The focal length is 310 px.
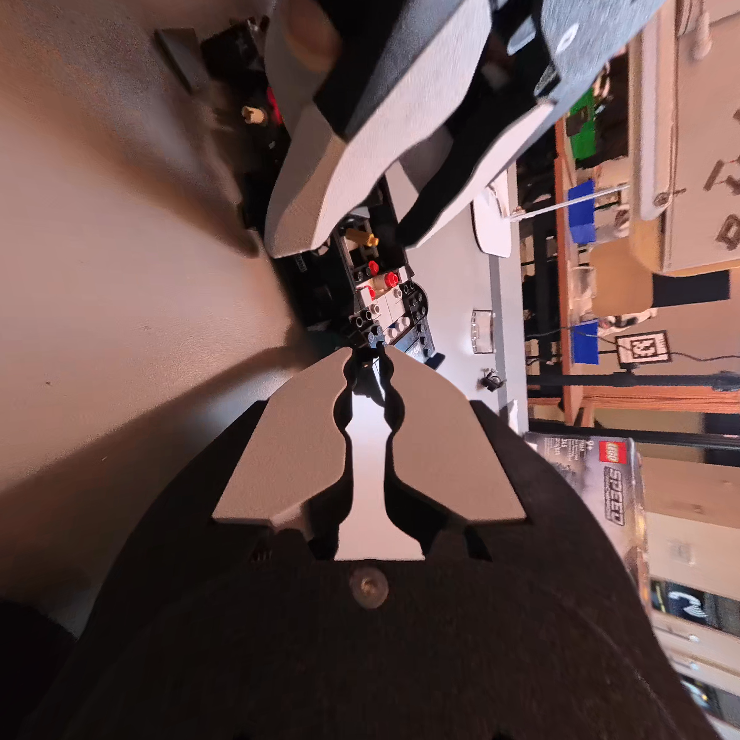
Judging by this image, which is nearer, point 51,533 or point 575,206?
point 51,533

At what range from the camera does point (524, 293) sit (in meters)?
2.04

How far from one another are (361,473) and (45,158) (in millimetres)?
169

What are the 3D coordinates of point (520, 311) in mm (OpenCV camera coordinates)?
(262, -102, 540)

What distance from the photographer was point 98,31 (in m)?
0.09

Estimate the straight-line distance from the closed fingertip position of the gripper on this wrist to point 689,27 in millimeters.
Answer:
372

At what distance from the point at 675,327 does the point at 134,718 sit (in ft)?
12.90

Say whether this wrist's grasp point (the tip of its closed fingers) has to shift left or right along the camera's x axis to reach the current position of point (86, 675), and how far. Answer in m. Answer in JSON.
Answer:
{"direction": "left", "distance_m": 0.040}

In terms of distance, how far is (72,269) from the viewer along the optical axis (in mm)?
83

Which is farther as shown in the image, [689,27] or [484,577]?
[689,27]

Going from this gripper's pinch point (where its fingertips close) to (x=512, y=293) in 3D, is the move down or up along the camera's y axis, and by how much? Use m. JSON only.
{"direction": "up", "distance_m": 0.112}

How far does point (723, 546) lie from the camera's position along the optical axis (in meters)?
3.54

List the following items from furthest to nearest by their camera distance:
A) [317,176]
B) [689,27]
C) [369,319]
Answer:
1. [689,27]
2. [369,319]
3. [317,176]

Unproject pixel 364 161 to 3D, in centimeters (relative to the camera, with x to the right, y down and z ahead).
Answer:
(-0.2, -6.1, 9.0)

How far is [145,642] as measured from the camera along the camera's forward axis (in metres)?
0.04

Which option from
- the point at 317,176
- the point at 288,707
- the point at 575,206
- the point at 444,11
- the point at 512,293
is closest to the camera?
the point at 288,707

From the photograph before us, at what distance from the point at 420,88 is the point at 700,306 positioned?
427.7cm

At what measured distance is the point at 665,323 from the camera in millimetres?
2751

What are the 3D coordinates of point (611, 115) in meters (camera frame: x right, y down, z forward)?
(1.369, -1.441, 1.760)

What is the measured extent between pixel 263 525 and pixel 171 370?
6.5 centimetres

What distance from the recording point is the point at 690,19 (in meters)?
0.24

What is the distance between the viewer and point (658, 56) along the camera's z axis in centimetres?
25.0

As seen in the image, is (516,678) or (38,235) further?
(38,235)

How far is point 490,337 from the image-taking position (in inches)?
13.39

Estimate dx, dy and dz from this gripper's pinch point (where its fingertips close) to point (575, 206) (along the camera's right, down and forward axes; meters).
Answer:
(1.000, -0.785, 1.365)

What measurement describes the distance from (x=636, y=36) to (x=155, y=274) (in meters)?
0.42

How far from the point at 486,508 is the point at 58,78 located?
0.15 meters
